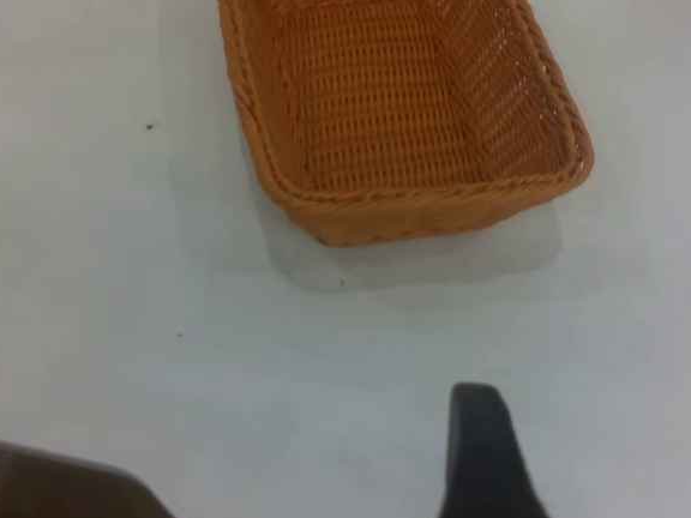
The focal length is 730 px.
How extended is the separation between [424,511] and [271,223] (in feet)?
0.685

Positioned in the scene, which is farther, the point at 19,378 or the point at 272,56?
the point at 272,56

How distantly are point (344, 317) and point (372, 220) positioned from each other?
79 millimetres

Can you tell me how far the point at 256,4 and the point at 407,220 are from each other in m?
0.218

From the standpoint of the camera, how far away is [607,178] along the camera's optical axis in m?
0.529

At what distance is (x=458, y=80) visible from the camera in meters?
0.557

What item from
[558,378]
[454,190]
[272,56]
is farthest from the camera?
[272,56]

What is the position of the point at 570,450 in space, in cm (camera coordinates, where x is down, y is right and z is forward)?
(11.2, 13.1, 43.2)

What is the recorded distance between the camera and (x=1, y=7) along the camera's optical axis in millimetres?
580

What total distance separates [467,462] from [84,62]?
1.759ft

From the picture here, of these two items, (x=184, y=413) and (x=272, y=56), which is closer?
(x=184, y=413)

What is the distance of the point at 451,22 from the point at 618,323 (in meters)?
0.263

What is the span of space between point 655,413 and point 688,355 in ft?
0.154

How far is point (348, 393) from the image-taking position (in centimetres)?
44.1

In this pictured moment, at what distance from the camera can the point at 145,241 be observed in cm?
48.4

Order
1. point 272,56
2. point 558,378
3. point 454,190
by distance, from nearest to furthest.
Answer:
1. point 454,190
2. point 558,378
3. point 272,56

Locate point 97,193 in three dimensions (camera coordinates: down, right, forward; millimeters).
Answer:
(-45, -170, 500)

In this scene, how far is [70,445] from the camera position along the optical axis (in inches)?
16.44

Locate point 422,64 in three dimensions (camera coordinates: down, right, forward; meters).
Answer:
(-0.152, 0.060, 0.569)

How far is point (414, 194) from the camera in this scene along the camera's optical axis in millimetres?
400

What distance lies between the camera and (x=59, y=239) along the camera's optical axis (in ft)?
1.581

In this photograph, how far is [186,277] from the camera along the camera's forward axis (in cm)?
47.3

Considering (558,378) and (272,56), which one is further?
(272,56)
